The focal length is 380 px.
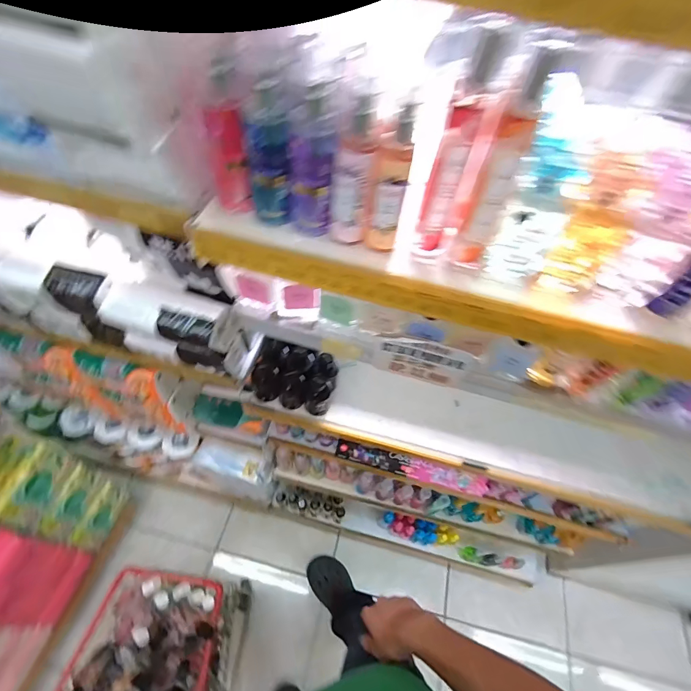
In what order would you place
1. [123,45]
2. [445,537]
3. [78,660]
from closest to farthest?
[123,45] → [78,660] → [445,537]

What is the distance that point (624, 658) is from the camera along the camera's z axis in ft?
4.37

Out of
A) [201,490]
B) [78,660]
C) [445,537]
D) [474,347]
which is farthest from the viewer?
[201,490]

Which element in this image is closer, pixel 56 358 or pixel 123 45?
pixel 123 45

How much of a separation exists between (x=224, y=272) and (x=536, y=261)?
0.40 metres

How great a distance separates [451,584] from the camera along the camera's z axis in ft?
4.16

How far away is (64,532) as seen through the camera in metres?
1.03

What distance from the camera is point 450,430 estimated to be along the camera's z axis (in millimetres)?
803

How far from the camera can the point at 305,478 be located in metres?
1.14

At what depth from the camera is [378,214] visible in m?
0.38

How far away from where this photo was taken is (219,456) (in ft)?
3.48

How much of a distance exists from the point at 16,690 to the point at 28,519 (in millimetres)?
476

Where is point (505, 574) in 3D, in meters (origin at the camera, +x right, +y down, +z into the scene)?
(0.480, 0.688, 1.150)

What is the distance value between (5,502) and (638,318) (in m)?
1.24

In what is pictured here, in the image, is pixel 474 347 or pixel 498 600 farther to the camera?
pixel 498 600

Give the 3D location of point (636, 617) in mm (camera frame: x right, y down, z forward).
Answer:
(1000, 937, 1317)

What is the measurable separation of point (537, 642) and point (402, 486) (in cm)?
70.3

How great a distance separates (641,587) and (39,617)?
182.3 centimetres

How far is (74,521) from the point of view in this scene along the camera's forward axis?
3.457 feet

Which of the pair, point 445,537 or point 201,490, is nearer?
point 445,537

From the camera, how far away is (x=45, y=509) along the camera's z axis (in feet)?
3.14

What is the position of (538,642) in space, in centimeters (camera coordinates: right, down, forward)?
(58.6, 90.1, 116.0)

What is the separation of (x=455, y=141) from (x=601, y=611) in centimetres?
175.6
